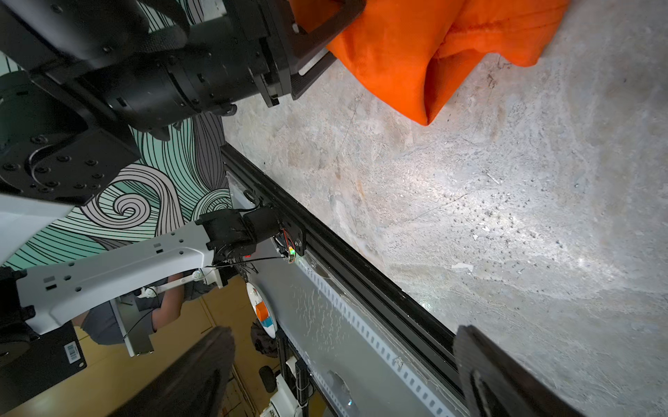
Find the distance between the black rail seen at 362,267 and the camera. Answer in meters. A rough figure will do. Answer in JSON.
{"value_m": 0.35}
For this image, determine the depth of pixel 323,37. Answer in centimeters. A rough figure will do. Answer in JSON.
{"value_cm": 17}
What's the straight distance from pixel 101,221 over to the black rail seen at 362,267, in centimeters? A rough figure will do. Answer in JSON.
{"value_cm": 63}
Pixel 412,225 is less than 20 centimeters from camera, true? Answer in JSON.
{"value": false}
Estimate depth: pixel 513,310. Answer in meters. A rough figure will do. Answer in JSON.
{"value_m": 0.21}
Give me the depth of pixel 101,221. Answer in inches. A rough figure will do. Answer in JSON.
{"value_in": 22}
